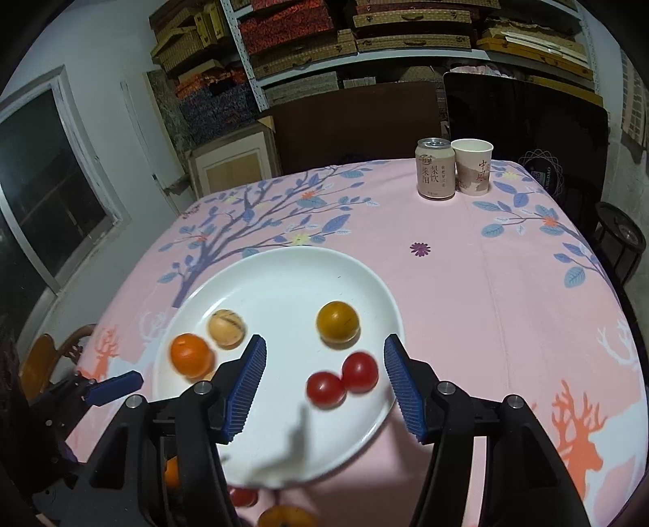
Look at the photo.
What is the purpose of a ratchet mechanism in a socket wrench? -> It allows the wrench to turn a fastener in one direction while swinging back freely in the other.
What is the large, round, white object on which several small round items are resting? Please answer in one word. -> Plate
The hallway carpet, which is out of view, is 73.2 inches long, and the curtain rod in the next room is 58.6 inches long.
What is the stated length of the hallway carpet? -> The hallway carpet is stated to be 73.2 inches long.
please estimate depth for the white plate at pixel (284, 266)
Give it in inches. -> Around 11.7 inches.
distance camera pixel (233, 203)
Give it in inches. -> Around 21.3 inches.
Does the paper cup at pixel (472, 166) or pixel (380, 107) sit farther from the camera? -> Pixel (380, 107).
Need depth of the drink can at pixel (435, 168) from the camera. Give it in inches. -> Around 12.8 inches.
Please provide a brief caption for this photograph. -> Robotic gripper above small fruits on a plate
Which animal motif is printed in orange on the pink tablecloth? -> A deer with antlers
